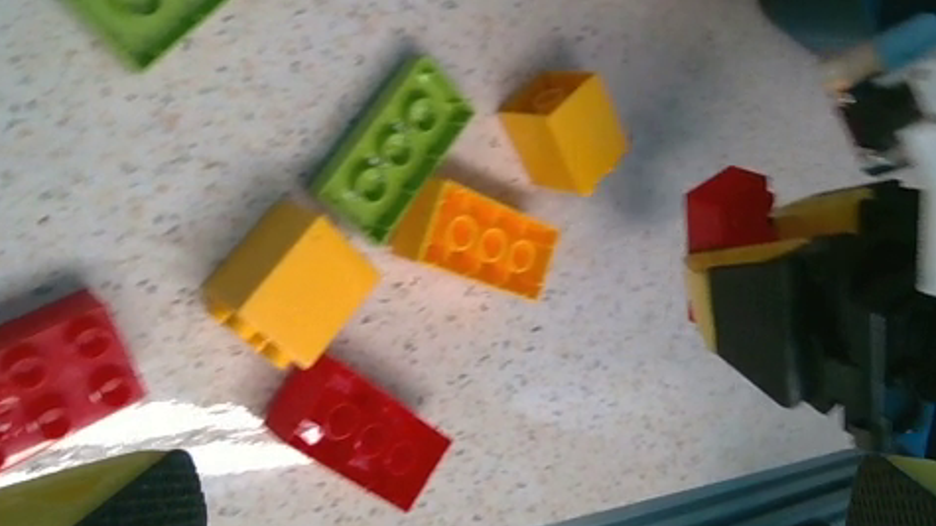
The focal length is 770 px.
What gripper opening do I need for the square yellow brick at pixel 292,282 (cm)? 4.1 centimetres
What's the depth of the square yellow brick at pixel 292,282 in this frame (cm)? 23.1 centimetres
